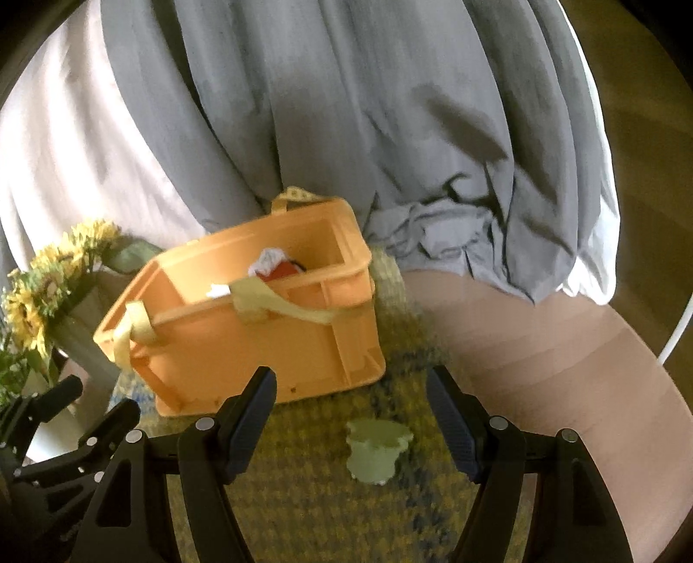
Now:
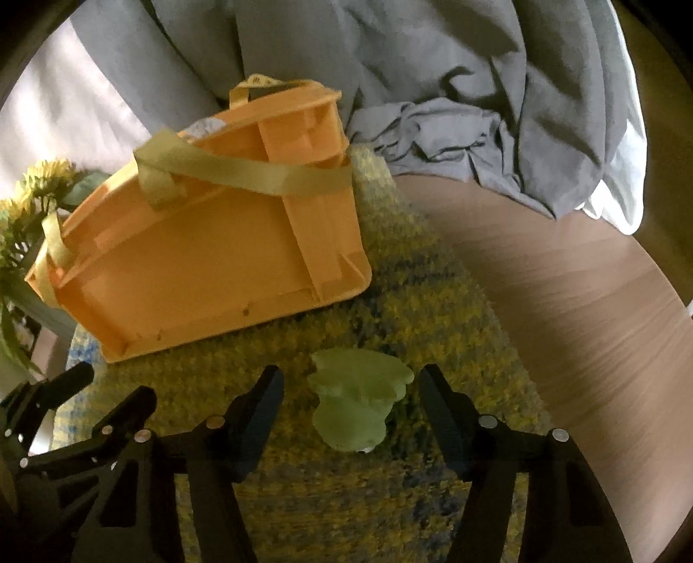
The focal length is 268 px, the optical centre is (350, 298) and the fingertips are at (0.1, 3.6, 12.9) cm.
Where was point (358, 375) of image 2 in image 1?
[376, 433]
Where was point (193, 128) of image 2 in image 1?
[263, 260]
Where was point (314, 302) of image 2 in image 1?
[345, 385]
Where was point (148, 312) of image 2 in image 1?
[209, 383]
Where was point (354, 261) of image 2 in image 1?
[373, 355]
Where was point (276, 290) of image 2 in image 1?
[317, 376]
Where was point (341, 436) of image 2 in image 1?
[366, 472]
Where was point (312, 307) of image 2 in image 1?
[343, 388]
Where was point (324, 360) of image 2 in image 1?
[354, 426]
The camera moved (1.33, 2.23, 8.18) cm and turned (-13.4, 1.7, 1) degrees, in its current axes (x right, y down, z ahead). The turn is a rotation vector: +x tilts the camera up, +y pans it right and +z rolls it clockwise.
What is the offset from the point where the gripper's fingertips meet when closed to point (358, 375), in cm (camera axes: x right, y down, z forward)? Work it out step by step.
Same point in image 1: (376, 433)
Lens distortion: too large to triangulate
Depth by eye: about 13.4 cm
Right of the camera: about 0.4 cm
Down from the camera: about 4.0 cm
From the fingertips = (right, down, depth) - fingertips = (0.4, 4.0, 13.4) - (0.1, 3.6, 12.9) = (0.3, 0.4, 0.5) cm
Between the fingers? yes
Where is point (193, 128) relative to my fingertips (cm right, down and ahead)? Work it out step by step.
Same point in image 1: (263, 260)
Lens distortion: too large to triangulate
Depth by eye: about 11.8 cm
Right of the camera: about -9.6 cm
Down from the camera: about -10.4 cm
From the fingertips = (right, down, depth) - fingertips = (-9.6, -10.4, 11.8) - (0.1, 3.6, 12.9) = (-9.7, -14.0, -1.1) cm
Between the fingers? no
